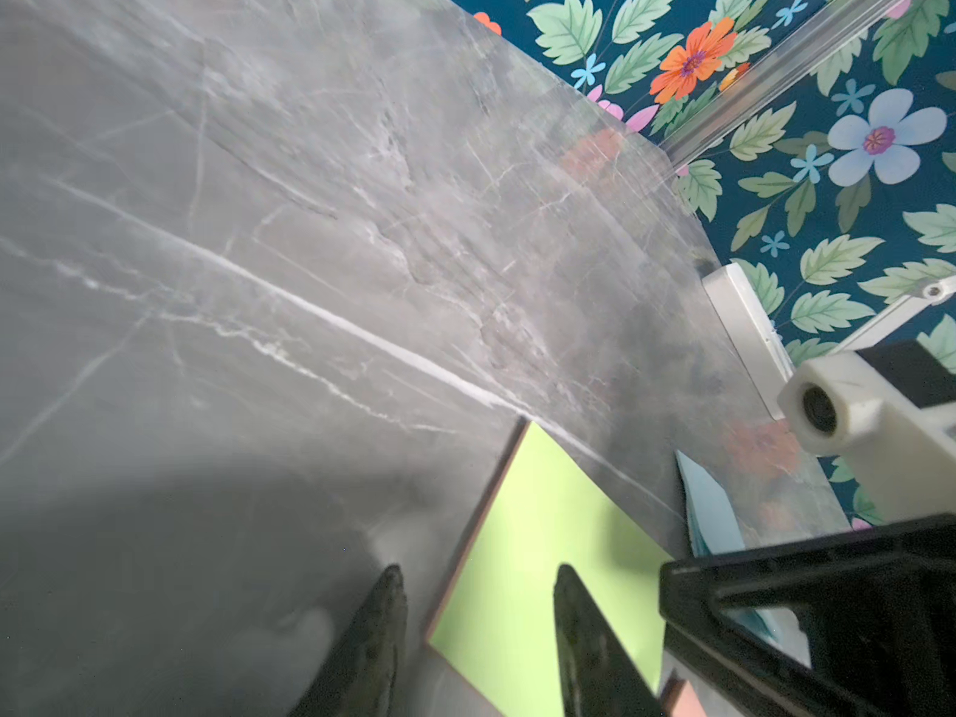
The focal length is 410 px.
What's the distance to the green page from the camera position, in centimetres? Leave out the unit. 13.5
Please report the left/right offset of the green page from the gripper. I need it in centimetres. 2.2 right
